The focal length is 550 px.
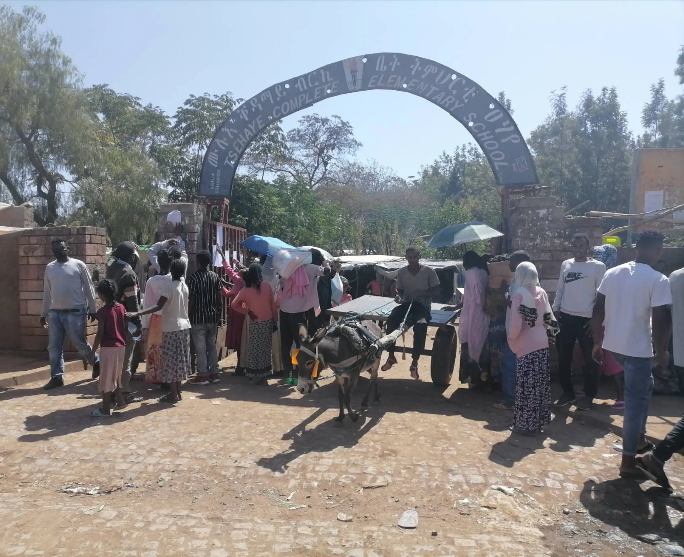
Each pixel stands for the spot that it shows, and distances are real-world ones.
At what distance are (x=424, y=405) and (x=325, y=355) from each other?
6.26ft

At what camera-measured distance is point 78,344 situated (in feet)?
22.9

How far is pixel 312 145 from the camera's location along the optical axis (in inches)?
1318

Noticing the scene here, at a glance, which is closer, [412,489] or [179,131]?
[412,489]

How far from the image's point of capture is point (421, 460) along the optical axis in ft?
15.3

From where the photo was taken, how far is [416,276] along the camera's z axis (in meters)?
7.12

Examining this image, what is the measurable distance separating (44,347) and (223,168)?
4.04m

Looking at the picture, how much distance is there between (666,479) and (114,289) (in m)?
5.26

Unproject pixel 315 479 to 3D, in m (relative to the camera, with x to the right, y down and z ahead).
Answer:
(-0.20, 1.57, 4.32)

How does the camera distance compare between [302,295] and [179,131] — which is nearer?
[302,295]

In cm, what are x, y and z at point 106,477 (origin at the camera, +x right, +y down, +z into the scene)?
(-187, 158, 439)

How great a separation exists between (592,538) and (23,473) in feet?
14.1

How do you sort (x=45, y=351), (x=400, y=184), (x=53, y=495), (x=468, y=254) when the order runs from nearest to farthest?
(x=53, y=495)
(x=468, y=254)
(x=45, y=351)
(x=400, y=184)

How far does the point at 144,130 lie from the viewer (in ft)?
91.7

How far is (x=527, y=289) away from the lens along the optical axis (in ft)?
17.3

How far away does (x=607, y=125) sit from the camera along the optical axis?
27.6 m

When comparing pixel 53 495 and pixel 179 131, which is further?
pixel 179 131

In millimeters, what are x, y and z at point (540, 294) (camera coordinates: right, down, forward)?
(1918, 153, 5336)

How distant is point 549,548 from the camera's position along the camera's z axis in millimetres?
3379

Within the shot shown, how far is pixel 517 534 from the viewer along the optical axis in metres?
3.53

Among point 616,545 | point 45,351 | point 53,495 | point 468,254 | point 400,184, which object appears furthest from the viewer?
point 400,184

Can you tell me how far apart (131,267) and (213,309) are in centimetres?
113

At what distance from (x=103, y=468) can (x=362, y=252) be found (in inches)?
836
